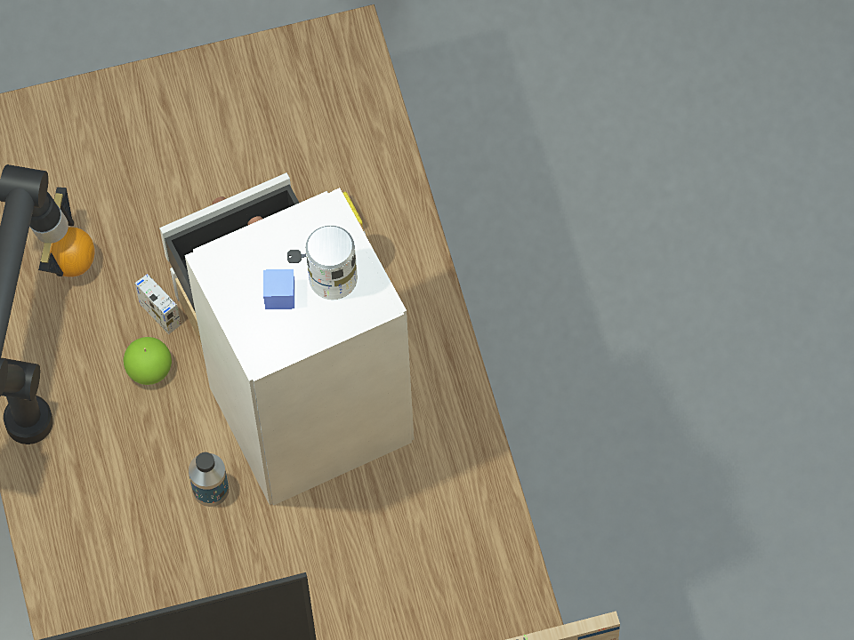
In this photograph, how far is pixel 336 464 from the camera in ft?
17.43

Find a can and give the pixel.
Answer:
(331,262)

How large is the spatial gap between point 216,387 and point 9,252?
434 millimetres

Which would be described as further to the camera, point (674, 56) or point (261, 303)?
point (674, 56)

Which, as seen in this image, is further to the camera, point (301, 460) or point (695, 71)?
point (695, 71)

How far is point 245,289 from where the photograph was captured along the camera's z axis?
195.81 inches

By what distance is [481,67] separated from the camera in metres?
6.46

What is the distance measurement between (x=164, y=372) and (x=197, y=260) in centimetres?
44.2

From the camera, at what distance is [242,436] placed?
5289mm

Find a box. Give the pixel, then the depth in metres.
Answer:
[157,304], 5.412 metres

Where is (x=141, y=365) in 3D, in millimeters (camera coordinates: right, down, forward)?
(-468, 75, 5376)

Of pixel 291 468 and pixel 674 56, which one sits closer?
pixel 291 468

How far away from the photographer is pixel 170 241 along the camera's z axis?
5313 mm

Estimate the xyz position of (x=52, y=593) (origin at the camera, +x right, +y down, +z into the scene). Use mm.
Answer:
(-604, 441, 5274)

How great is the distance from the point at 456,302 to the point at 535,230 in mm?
838

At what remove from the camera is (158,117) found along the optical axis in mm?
5659

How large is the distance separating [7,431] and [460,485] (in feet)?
2.46

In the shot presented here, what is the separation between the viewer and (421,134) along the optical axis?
6399mm

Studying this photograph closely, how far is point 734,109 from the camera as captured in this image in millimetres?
6409
